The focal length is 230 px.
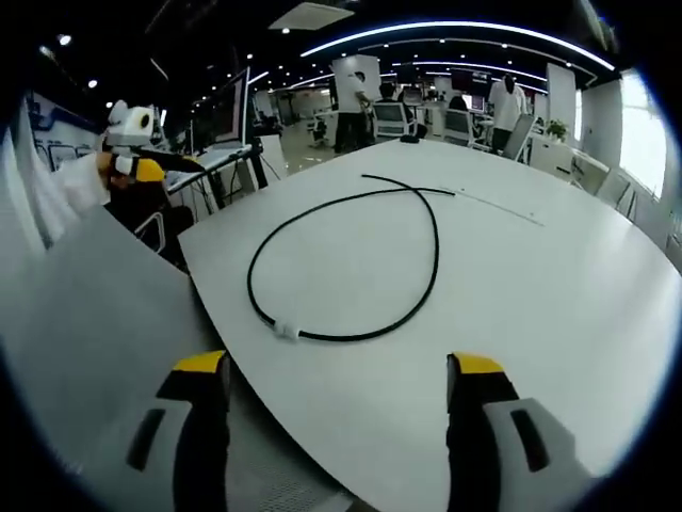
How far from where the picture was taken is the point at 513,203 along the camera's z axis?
1.422 feet

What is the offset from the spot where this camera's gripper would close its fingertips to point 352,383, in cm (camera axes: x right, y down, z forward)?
(0.7, 6.5, 7.3)

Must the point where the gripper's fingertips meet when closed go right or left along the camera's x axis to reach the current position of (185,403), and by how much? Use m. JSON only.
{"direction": "left", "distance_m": 0.064}

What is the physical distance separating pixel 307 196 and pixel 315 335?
0.394 meters

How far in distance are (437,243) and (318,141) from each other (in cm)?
476.8

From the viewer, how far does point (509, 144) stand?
3.136 feet

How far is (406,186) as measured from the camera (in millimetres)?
536

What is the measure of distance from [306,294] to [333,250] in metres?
0.101

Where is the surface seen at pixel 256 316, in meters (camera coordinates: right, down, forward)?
(-0.114, 0.080, 0.279)

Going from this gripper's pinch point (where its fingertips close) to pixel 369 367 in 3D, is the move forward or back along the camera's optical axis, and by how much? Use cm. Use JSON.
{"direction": "forward", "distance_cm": 8.5}

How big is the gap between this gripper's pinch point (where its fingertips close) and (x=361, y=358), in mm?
106

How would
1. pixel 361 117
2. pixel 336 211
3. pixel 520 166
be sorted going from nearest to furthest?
1. pixel 336 211
2. pixel 520 166
3. pixel 361 117

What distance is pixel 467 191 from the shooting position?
1.618 feet

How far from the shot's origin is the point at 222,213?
557 mm

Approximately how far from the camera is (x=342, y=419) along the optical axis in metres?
0.170

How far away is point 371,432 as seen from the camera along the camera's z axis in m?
0.156

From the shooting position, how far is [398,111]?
2262 millimetres

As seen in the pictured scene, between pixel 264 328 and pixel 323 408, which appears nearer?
pixel 323 408

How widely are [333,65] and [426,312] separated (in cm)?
650.2

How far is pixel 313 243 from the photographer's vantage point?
0.391m

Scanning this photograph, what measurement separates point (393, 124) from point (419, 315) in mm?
2831

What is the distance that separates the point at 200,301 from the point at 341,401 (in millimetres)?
287

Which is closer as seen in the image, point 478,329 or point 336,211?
point 478,329

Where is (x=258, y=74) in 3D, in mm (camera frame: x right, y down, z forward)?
(-2064, -4568, 3930)

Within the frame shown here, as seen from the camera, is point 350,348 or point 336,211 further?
point 336,211

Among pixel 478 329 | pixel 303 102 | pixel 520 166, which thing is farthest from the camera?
pixel 303 102

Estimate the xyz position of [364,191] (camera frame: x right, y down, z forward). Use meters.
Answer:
(0.059, -0.162, 0.538)
